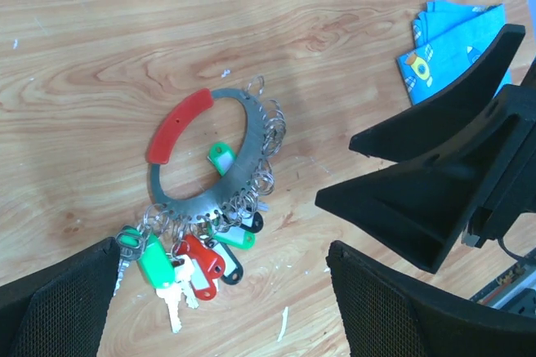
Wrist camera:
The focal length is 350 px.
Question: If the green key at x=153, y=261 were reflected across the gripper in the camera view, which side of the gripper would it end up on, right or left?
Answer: right

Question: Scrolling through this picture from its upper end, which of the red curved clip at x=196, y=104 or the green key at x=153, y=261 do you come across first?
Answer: the red curved clip

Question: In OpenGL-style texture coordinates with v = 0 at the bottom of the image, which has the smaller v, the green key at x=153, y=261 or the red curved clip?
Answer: the green key

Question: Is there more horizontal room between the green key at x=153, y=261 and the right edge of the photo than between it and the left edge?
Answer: yes

